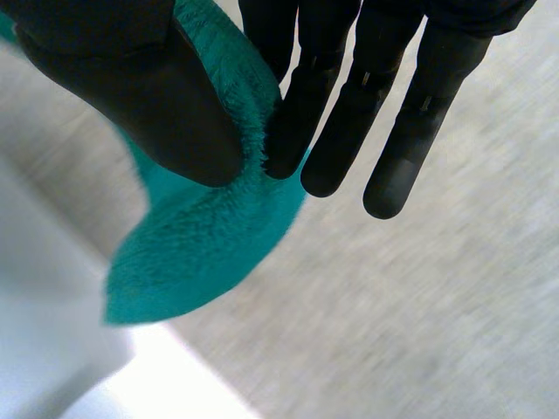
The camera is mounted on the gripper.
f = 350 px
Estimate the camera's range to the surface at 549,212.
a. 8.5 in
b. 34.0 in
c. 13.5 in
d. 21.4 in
d.
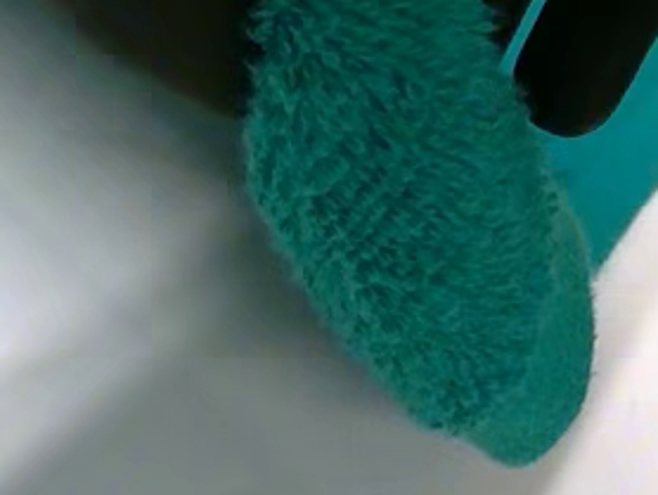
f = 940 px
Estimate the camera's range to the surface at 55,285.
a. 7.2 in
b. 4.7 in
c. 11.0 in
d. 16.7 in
a.
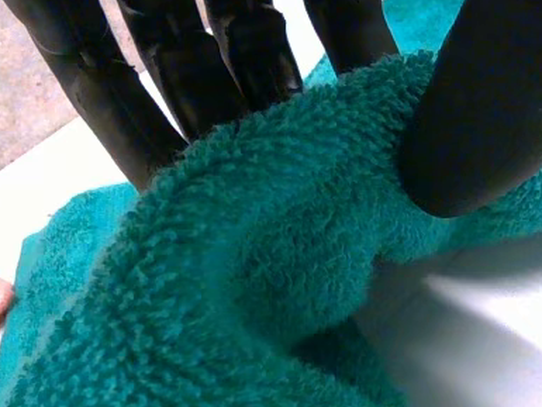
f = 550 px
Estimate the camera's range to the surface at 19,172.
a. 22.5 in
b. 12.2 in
a.
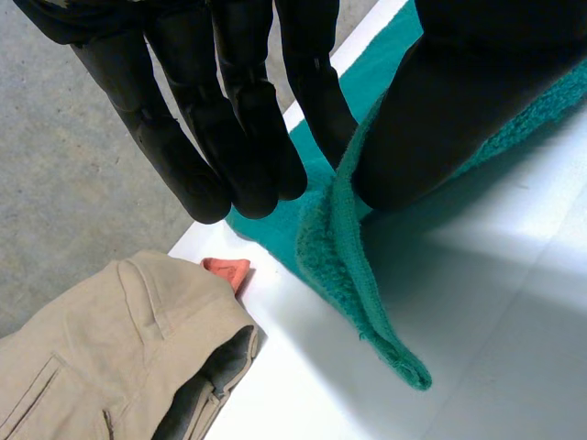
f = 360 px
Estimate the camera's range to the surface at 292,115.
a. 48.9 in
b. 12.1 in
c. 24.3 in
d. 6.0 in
c.
